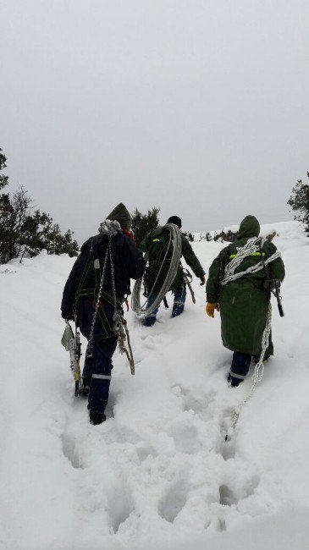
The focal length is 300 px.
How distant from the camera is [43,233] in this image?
13.3 metres

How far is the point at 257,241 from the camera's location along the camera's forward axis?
3.17 m

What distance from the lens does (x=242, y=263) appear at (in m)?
3.11

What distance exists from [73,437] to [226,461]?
1.20 meters

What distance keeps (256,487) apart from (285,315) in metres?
2.83

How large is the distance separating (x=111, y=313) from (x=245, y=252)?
150 centimetres

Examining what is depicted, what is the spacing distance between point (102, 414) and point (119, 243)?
1.54 m

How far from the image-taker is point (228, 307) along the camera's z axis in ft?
10.0

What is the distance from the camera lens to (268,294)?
310cm

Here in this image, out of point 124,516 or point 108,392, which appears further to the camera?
point 108,392

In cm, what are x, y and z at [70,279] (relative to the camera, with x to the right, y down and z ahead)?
(-83, 5, 300)

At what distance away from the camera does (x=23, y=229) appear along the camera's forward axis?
475 inches

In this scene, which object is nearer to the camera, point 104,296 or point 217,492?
point 217,492

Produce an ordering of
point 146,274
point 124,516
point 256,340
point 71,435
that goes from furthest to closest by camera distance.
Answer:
1. point 146,274
2. point 256,340
3. point 71,435
4. point 124,516

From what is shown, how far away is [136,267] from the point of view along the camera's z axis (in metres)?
2.87

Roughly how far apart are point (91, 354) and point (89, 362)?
21 centimetres

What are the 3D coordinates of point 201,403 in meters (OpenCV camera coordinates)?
(0.45, 1.21, 2.85)

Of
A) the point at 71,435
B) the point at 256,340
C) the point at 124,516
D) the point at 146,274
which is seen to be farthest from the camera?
the point at 146,274

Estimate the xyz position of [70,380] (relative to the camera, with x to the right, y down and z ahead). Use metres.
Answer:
(-0.91, 1.14, 3.28)

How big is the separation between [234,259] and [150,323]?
233 cm

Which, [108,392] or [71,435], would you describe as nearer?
[71,435]

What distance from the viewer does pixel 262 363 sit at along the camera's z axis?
3029mm

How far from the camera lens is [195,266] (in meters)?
4.98
